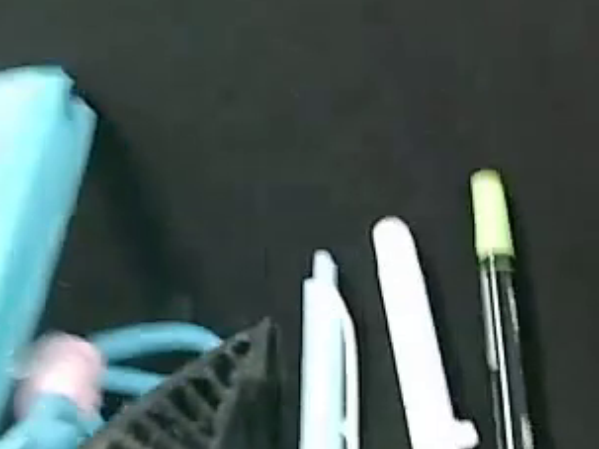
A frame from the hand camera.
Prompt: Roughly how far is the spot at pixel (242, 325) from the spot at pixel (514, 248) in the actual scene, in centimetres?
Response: 8 centimetres

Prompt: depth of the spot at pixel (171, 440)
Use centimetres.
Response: 10 centimetres

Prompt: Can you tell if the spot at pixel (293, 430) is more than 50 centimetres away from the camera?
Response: no

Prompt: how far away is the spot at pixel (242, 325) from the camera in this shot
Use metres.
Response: 0.27 metres

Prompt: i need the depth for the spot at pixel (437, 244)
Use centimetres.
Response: 27 centimetres

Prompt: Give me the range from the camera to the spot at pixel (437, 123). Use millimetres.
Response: 286 millimetres

